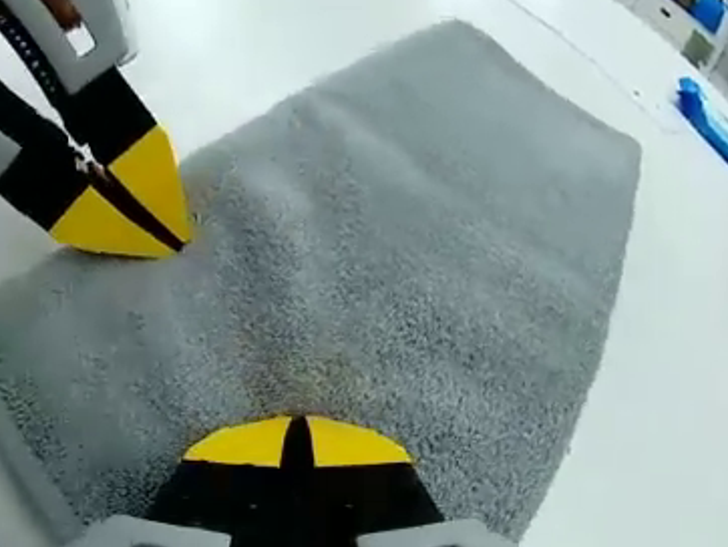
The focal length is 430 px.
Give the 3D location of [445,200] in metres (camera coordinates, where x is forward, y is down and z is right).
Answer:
(0.192, -0.033, 0.038)

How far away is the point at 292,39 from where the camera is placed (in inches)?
9.63

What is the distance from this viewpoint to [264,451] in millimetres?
88

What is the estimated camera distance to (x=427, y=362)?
0.147m

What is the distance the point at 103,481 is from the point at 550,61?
435 millimetres

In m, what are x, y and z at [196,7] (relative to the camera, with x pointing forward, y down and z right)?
(0.248, -0.195, -0.117)

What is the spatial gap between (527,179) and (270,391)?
17.6 centimetres

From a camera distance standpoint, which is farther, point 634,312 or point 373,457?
point 634,312

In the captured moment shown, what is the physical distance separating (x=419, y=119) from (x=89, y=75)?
16.9cm

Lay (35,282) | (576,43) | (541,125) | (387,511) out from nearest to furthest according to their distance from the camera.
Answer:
(387,511) → (35,282) → (541,125) → (576,43)

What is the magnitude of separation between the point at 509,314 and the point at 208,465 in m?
0.129

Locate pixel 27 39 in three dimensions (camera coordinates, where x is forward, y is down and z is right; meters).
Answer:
(0.070, -0.059, -0.084)

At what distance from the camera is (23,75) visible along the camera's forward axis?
17.6 centimetres

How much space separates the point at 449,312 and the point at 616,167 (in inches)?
7.80

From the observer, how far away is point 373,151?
19.2 centimetres

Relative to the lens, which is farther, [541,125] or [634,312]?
[541,125]

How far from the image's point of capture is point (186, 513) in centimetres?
6.4

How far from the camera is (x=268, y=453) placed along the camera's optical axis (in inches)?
3.45

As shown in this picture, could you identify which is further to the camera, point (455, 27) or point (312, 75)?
point (455, 27)

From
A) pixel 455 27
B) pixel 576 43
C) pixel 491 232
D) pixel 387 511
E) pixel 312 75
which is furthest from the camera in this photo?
pixel 576 43

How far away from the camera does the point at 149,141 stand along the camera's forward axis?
11.0 cm

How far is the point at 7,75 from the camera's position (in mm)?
173

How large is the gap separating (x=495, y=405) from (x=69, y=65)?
6.85 inches
